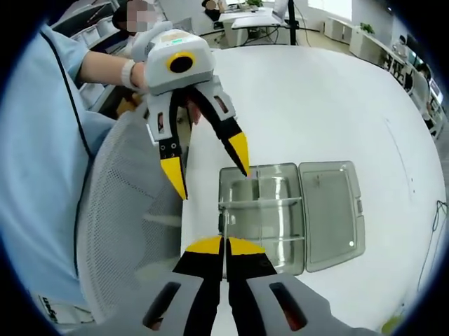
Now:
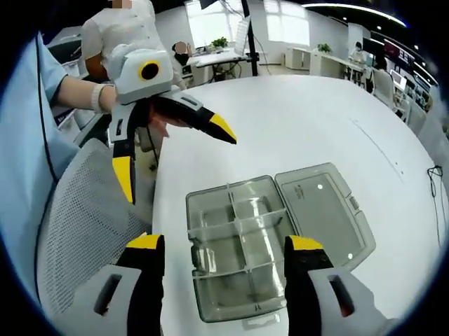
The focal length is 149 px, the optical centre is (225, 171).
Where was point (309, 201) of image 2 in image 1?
[323, 193]
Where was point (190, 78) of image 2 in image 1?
[222, 32]
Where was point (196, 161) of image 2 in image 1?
hidden
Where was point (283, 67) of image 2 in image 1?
[321, 35]
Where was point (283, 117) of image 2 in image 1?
[318, 99]
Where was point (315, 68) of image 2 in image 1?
[355, 45]
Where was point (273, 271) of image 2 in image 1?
[279, 245]
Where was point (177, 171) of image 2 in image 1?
[210, 138]
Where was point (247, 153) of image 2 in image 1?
[278, 131]
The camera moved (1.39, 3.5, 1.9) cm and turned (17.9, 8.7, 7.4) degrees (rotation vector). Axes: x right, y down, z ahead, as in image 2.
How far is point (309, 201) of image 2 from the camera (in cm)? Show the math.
In image 1: (323, 193)
Lens distortion: too large to triangulate
Estimated depth ≈ 17.3 cm
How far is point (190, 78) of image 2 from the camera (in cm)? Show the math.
In image 1: (222, 32)
Lens distortion: too large to triangulate
Estimated depth ≈ 324.3 cm
